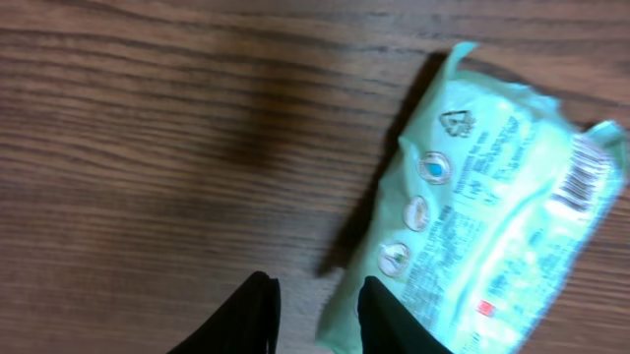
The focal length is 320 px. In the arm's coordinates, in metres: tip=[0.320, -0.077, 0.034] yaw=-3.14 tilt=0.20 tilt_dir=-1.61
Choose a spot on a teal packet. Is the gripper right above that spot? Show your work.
Teal packet: at (502, 183)
Spot straight below the gripper: (313, 230)
Offset right in the picture ≈ 0.063 m
Offset up in the picture ≈ 0.029 m
Picture right, in the arm's axes = (cos(yaw), sin(yaw)) = (cos(-3.14), sin(-3.14)) = (-1.000, -0.002)
Picture up, in the arm's axes = (-sin(yaw), cos(yaw)) = (0.002, -1.000)
Move = offset right × picture right + offset up × picture up = 0.063 × (-1.000, -0.002) + 0.029 × (0.002, -1.000) = (-0.063, -0.029) m
New position = tip + move = (0.320, -0.077) + (-0.063, -0.029) = (0.257, -0.106) m
Distance to move = √((-0.063)² + (-0.029)²) = 0.069 m
Lined up (within 0.02 m)? 0.069 ≥ 0.02, so no
